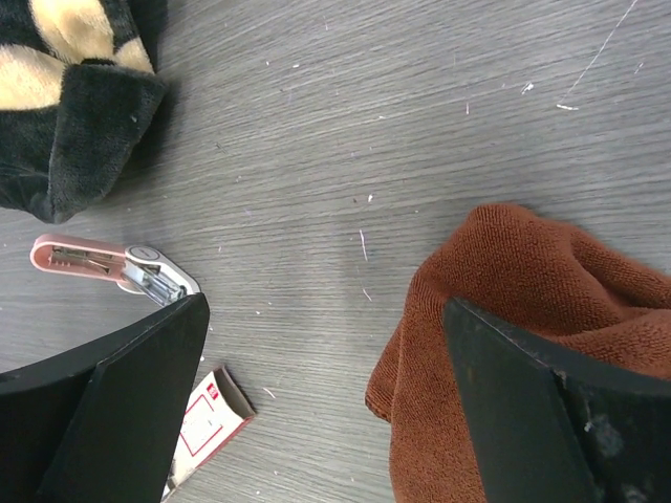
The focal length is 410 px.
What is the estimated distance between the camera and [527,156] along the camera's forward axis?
0.177 m

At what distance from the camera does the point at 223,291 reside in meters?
0.274

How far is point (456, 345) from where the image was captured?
13.6cm

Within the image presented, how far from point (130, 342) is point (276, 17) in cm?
21.7

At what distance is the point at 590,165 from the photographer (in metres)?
0.165

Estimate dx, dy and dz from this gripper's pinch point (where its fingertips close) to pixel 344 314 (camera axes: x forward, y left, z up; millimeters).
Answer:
(79, -10, -15)

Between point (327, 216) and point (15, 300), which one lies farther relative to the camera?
point (15, 300)

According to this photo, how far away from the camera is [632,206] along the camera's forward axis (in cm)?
15.9

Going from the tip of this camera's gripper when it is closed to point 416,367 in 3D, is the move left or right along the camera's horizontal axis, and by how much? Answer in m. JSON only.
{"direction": "right", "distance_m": 0.037}

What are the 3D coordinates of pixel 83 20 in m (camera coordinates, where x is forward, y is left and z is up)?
(0.242, 0.146, 0.140)

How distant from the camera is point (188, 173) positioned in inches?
11.27

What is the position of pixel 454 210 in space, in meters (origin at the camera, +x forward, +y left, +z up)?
(0.194, -0.059, 0.022)

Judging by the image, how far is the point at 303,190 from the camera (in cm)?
23.8

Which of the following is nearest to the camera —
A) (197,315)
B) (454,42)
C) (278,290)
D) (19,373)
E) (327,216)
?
(19,373)

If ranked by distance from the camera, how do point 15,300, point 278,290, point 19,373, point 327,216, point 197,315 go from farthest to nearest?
point 15,300
point 278,290
point 327,216
point 197,315
point 19,373

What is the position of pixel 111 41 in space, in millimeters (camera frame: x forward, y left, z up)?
(260, 139, 137)

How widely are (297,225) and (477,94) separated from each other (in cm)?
11.6

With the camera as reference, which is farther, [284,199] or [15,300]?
[15,300]

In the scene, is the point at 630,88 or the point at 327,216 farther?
the point at 327,216

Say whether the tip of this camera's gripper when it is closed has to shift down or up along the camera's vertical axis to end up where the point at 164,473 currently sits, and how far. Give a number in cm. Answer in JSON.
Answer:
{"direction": "down", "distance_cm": 4.2}

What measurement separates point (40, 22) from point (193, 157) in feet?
0.363

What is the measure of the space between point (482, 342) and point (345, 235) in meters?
0.122

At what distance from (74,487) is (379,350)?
161 millimetres

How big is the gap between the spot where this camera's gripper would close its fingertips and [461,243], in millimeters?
58

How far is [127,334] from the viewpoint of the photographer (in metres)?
0.104

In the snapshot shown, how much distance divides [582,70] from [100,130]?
9.93 inches

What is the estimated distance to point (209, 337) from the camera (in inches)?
11.17
